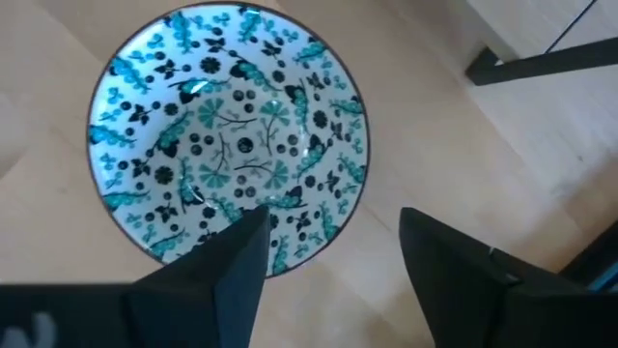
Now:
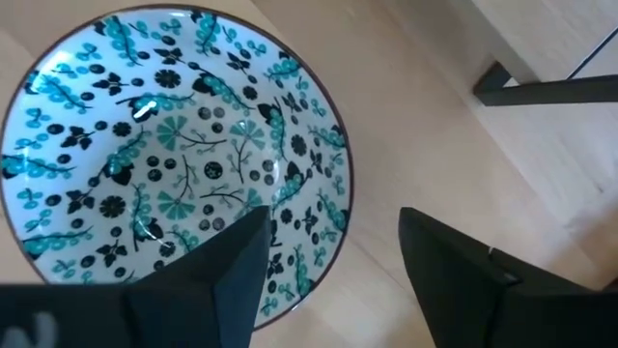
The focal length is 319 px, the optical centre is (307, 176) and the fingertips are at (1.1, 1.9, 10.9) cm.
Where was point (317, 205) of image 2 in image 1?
[338, 167]
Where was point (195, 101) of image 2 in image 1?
[231, 85]
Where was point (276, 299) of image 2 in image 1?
[307, 244]
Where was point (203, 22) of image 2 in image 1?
[247, 15]
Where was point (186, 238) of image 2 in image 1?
[224, 204]
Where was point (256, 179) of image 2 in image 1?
[282, 151]
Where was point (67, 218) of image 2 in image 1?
[133, 181]
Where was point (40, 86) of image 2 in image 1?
[119, 69]
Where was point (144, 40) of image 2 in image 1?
[198, 31]
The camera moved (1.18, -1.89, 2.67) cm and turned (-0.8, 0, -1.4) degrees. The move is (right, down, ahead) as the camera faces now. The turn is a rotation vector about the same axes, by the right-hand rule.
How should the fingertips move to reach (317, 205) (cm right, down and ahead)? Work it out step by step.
Match in image 1: (338, 167)
Lens distortion: small
Without the rotation = (338, 167) rotated by (0.8, 0, 1.4) degrees = (338, 163)
Shift in y = 163 − 205 = -42 px
Pixels from centre = 163 − 176 = -13 px
Depth = (focal length × move down − pixels from centre × move ahead) / shift = (319 × (-1.89) − (-13) × 2.67) / (-42) = (-602.91 − (-34.71)) / (-42) = -568.2 / (-42) = 13.5 cm
Right of the camera = (x − centre x) × depth / focal length = (317 − 307) × 13.5 / 319 = 0.4 cm
Down from the camera = (y − centre y) × depth / focal length = (205 − 176) × 13.5 / 319 = 1.2 cm
From the fingertips = (right, down, depth) − fingertips = (0.4, 1.2, 13.5) − (1.1, 1.9, 10.9) = (-0.7, -0.7, 2.6) cm
Between the fingers? no
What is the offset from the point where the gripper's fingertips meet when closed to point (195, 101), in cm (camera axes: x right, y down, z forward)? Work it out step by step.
Match in image 1: (231, 85)
Lens distortion: small
Without the rotation = (231, 85) rotated by (0.8, 0, 1.4) degrees = (233, 78)
Shift in x = 233 − 195 = 38 px
Pixels from centre = 233 − 307 = -74 px
Depth = (focal length × move right − pixels from centre × move ahead) / shift = (319 × 1.18 − (-74) × 2.67) / 38 = (376.42 − (-197.58)) / 38 = 574 / 38 = 15.1 cm
Right of the camera = (x − centre x) × depth / focal length = (195 − 307) × 15.1 / 319 = -5.3 cm
Down from the camera = (y − centre y) × depth / focal length = (101 − 176) × 15.1 / 319 = -3.6 cm
From the fingertips = (right, down, depth) − fingertips = (-5.3, -3.6, 15.1) − (1.1, 1.9, 10.9) = (-6.4, -5.5, 4.2) cm
Between the fingers? no
